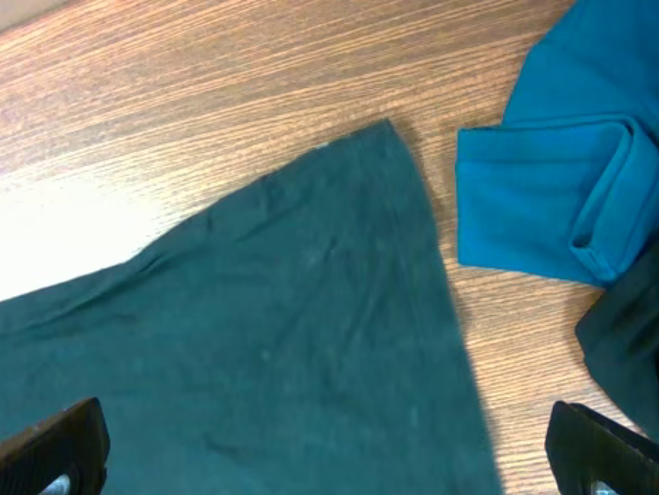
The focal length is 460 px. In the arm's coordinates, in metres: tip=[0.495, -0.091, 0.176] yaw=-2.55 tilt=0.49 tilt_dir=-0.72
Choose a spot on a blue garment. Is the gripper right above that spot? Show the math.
Blue garment: pixel (569, 170)
Going straight down, the gripper lands at: (381, 326)
Gap right in the picture ≈ 0.104 m
Gap up in the picture ≈ 0.088 m
Picture right, in the arm's axes = (cos(yaw), sin(yaw)) = (cos(-2.55), sin(-2.55)) = (-0.830, -0.558)
Picture up, in the arm's axes = (-sin(yaw), cos(yaw)) = (0.558, -0.830)
Move = gap right × picture right + gap up × picture up = 0.104 × (-0.830, -0.558) + 0.088 × (0.558, -0.830) = (-0.037, -0.131) m
New position = tip + move = (0.495, -0.091) + (-0.037, -0.131) = (0.458, -0.222) m
Length of the move = √((-0.037)² + (-0.131)²) = 0.136 m
Lined up (within 0.02 m)? 0.136 ≥ 0.02, so no
